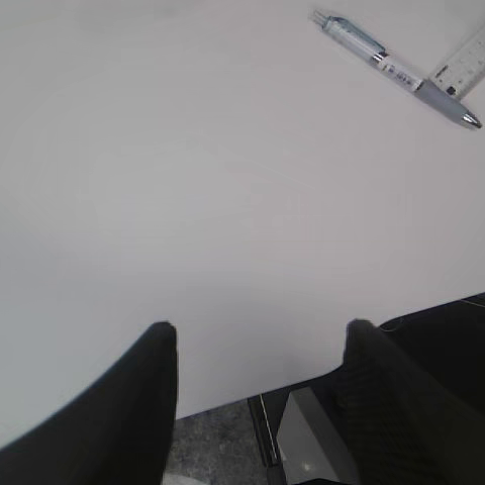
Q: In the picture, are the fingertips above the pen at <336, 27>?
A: no
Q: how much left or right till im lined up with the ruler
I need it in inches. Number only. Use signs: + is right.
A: 6.1
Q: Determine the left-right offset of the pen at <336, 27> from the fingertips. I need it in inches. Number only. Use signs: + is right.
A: 2.3
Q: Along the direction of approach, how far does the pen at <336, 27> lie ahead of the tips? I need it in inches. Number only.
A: 11.5
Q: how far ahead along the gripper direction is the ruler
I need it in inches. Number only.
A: 11.6
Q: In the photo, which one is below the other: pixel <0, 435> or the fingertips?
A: pixel <0, 435>
